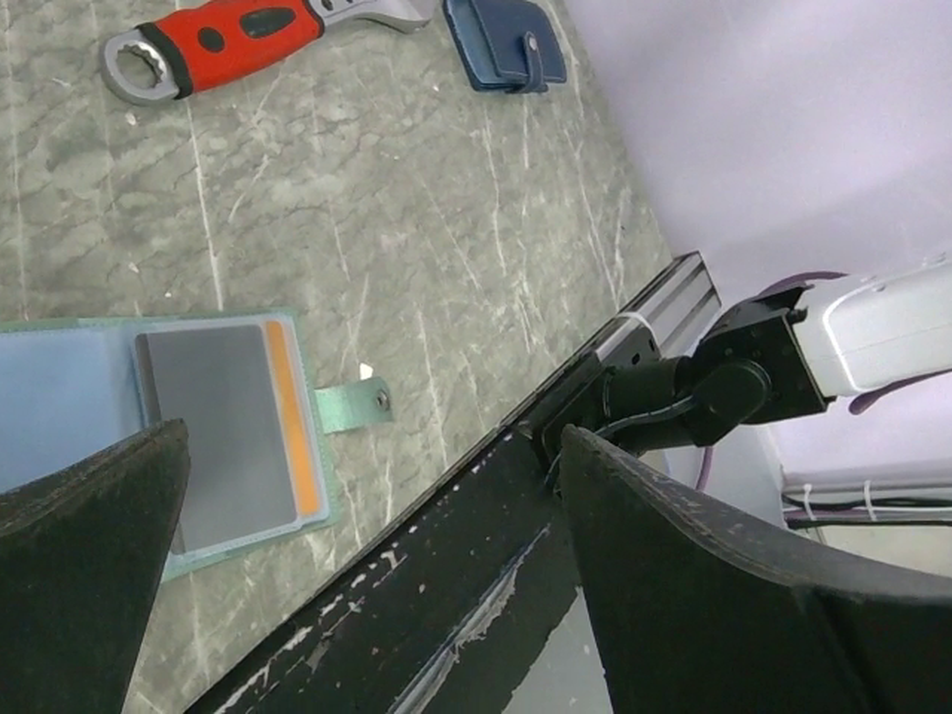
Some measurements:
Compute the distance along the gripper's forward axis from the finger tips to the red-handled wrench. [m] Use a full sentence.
Only counting the approach direction, the red-handled wrench is forward of the fingertip plane by 0.223m.
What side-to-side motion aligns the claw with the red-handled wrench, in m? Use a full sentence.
For the fingers to line up with the red-handled wrench, the hand should shift 0.083m left.
